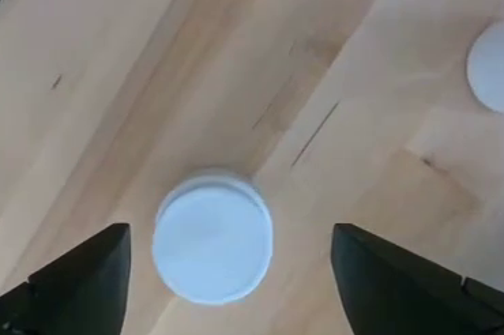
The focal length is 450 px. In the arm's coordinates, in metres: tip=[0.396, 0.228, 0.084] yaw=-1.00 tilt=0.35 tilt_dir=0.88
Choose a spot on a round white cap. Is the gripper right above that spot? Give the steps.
Round white cap: pixel (215, 230)
Spot straight below the gripper: (243, 237)
Gap right in the picture ≈ -0.008 m
Gap up in the picture ≈ 0.003 m
Picture right, in the arm's axes = (cos(yaw), sin(yaw)) = (cos(-1.00), sin(-1.00)) = (0.540, -0.841)
Picture up, in the arm's axes = (-sin(yaw), cos(yaw)) = (0.841, 0.540)
Move = gap right × picture right + gap up × picture up = -0.008 × (0.540, -0.841) + 0.003 × (0.841, 0.540) = (-0.002, 0.008) m
New position = tip + move = (0.396, 0.228) + (-0.002, 0.008) = (0.394, 0.236) m
Length of the move = √((-0.002)² + 0.008²) = 0.008 m
Lined up (within 0.02 m)? 0.008 < 0.02, so yes
